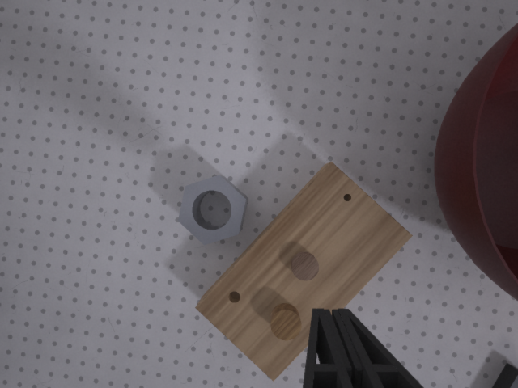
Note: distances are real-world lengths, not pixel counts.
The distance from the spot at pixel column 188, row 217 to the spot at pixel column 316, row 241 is 8 cm.
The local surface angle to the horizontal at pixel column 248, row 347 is 0°.
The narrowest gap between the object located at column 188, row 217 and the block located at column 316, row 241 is 1 cm.
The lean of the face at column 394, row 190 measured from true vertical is 90°.
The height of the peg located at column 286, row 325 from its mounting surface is 1 cm.
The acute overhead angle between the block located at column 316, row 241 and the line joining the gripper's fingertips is 47°.
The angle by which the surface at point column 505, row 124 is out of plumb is 90°.
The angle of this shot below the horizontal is 88°.
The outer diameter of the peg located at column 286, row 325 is 2 cm.
